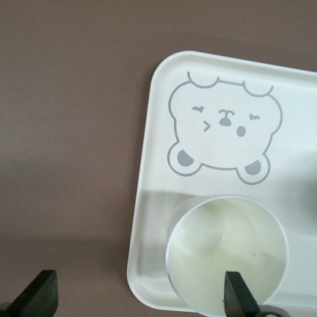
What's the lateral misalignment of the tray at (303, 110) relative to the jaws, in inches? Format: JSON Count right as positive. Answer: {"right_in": 5.6}
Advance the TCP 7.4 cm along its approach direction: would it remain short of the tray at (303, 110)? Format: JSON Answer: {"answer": true}
